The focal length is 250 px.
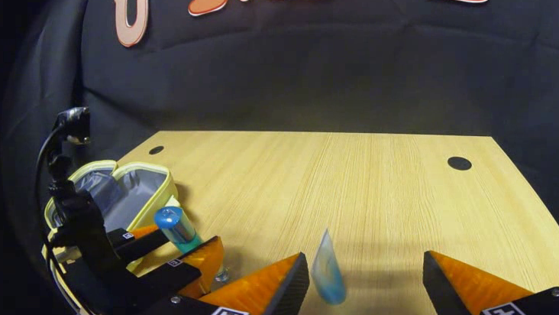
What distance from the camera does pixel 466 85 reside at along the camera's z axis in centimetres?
38.0

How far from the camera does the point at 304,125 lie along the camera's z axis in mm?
608

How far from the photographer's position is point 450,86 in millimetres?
400

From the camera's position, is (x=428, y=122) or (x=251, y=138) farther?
(x=251, y=138)

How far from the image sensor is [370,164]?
0.449 metres

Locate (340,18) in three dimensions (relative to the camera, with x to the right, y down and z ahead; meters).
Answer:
(0.097, -0.304, 0.393)

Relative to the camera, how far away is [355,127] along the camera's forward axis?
0.562 metres

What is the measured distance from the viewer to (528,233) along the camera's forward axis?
19.9 cm

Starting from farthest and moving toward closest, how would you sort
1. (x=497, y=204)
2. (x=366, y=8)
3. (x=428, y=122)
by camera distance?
1. (x=428, y=122)
2. (x=366, y=8)
3. (x=497, y=204)

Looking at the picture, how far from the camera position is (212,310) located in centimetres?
8.1

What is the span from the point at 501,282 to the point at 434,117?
0.502 m

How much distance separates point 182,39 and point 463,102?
2.333 ft

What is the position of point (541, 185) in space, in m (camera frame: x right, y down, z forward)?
(0.727, 0.107, 0.389)

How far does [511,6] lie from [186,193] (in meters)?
0.797

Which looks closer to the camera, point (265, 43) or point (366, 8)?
point (366, 8)

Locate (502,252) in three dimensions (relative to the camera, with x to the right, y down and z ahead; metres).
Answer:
(0.278, 0.155, 0.200)

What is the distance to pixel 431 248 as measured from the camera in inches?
10.11

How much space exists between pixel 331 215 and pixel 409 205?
124 millimetres

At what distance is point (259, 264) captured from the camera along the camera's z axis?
30.8 cm

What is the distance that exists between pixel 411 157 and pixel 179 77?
642 millimetres

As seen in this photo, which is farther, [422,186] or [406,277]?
[422,186]

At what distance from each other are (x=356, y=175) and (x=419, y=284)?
25.5 centimetres

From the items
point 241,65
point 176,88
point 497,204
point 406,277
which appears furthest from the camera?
point 176,88
